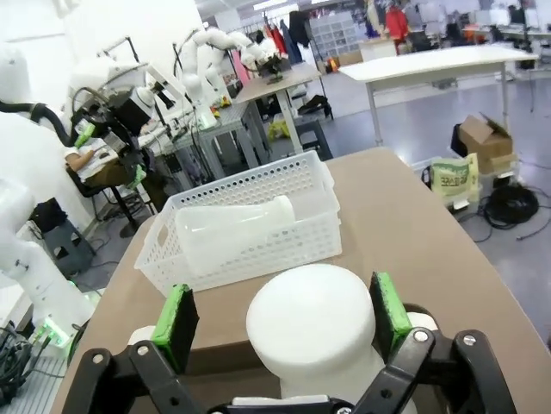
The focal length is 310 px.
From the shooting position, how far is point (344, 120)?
12.288ft

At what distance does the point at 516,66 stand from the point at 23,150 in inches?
254.50

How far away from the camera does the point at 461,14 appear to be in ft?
13.23

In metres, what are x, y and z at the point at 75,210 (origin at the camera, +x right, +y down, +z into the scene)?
(-2.266, -0.033, 3.023)

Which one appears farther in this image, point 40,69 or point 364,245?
point 40,69

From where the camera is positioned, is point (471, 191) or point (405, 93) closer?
point (471, 191)

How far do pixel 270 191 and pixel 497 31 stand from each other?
237.57 inches

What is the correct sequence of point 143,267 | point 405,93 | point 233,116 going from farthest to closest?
point 405,93, point 233,116, point 143,267

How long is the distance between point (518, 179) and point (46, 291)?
238.9 centimetres

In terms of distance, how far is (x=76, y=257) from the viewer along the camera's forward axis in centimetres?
245.0

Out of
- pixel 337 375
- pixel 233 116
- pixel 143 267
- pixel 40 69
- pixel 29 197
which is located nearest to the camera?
pixel 337 375

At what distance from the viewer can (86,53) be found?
3.26 metres

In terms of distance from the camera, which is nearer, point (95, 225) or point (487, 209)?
point (487, 209)

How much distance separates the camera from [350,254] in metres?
0.39

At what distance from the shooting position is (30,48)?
2479 millimetres

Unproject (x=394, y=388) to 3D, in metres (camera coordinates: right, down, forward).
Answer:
(0.032, 0.048, 0.072)

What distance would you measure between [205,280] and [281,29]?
3737 mm

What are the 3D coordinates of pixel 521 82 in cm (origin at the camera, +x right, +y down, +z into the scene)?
(350.9, -187.8, 317.2)

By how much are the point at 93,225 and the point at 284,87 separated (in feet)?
9.18

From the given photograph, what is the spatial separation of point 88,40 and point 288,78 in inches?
123.17

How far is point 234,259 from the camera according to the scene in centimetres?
39.4

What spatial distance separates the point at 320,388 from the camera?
0.11 metres

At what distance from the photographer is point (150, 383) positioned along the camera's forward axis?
78mm
